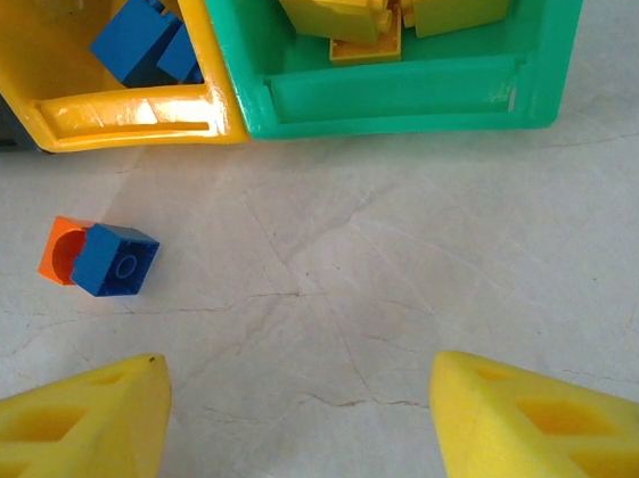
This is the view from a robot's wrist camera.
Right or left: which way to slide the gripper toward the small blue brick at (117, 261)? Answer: Looks like left.
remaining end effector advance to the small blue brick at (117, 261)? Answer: That'd be 11.7 centimeters.
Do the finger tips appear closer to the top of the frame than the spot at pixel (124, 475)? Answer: Yes.
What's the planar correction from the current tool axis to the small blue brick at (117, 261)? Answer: Move 8.7 centimeters to the left and 4.8 centimeters down.
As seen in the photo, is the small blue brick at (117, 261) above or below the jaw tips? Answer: In the photo, the small blue brick at (117, 261) is above the jaw tips.
